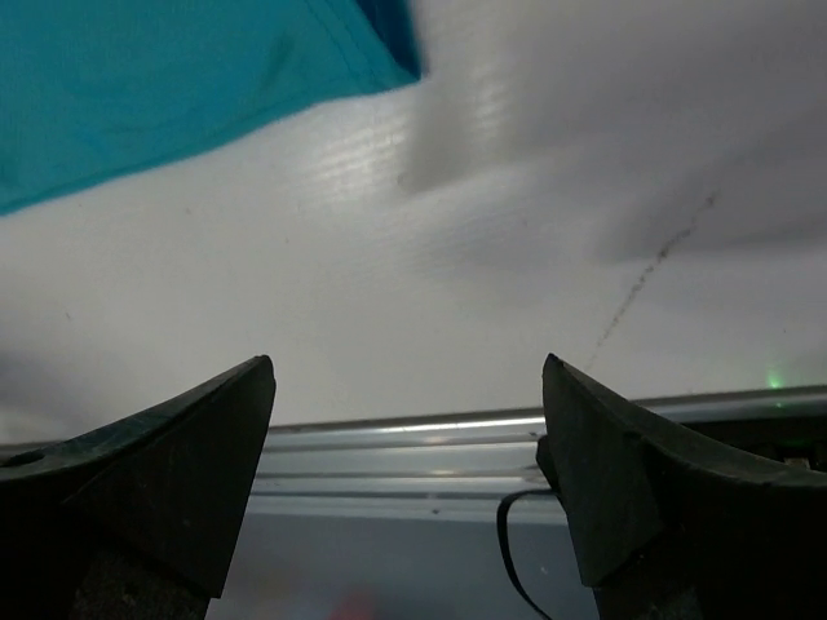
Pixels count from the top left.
To reach the teal fabric at 116,87, the hand has to go left.
The approach depth from the fingertips to the teal fabric at 116,87 is about 0.087 m.
